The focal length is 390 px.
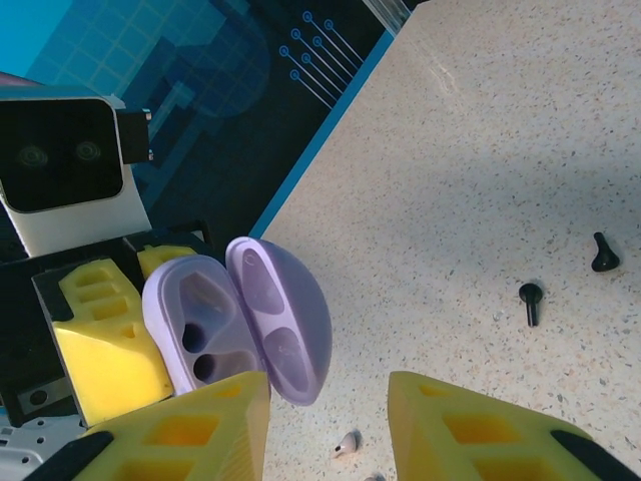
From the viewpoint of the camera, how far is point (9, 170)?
0.448 ft

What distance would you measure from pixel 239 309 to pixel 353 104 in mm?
641

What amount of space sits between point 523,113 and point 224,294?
0.393 metres

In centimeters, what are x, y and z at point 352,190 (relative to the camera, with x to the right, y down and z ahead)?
(4.2, -7.5, 55.3)

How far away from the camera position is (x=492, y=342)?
11.83 inches

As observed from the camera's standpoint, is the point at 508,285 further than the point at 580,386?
Yes

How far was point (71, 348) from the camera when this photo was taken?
0.111 m

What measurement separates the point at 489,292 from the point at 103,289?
0.942ft

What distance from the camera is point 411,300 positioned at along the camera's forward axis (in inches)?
14.94

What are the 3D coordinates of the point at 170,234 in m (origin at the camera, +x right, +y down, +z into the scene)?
(-0.067, -0.004, 0.172)

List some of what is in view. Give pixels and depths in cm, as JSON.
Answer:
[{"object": "black earbuds", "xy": [530, 297], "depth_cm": 28.7}]

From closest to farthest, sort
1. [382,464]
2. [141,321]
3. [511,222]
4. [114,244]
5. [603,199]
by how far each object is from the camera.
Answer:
[141,321] → [114,244] → [603,199] → [382,464] → [511,222]

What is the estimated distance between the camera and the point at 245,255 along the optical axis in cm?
10.5

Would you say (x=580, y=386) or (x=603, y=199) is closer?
(x=580, y=386)

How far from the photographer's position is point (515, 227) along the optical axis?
33.4 cm

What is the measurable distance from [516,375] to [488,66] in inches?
14.37

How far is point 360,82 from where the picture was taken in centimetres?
73.6

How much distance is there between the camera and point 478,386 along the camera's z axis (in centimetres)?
29.2
